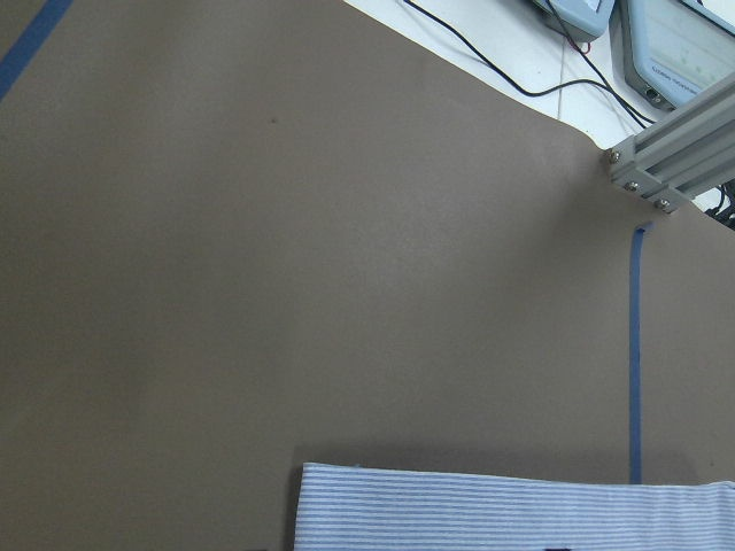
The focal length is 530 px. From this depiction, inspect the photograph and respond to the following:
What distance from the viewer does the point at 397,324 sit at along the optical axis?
290 mm

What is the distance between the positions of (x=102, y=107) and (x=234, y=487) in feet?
0.62

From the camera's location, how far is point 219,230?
264 millimetres

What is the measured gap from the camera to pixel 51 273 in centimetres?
22.4

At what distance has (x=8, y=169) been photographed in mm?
231

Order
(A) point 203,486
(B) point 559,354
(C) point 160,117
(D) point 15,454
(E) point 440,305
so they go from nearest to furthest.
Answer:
1. (D) point 15,454
2. (A) point 203,486
3. (C) point 160,117
4. (E) point 440,305
5. (B) point 559,354

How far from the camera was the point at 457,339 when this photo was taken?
304 millimetres

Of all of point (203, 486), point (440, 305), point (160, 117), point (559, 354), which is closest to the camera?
point (203, 486)

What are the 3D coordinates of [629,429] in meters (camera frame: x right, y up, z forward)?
(0.165, -0.095, 0.336)

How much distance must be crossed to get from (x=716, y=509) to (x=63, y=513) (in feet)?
1.22

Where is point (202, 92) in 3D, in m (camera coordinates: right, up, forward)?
(-0.089, 0.100, 0.286)

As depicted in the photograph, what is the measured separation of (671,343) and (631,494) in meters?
0.12

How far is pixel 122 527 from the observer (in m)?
0.20

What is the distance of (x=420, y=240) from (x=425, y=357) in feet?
0.23

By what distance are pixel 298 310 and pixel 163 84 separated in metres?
0.14

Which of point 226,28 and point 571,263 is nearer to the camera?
point 226,28

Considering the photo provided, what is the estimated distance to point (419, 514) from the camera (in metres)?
0.26

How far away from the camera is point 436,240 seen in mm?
322

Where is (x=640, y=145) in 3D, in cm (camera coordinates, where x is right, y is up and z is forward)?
(20.2, 9.9, 39.6)

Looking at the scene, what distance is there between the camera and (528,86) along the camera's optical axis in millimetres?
590

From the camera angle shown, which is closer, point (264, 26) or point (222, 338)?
point (222, 338)

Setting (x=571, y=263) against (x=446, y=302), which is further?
(x=571, y=263)

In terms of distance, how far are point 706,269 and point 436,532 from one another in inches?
12.82
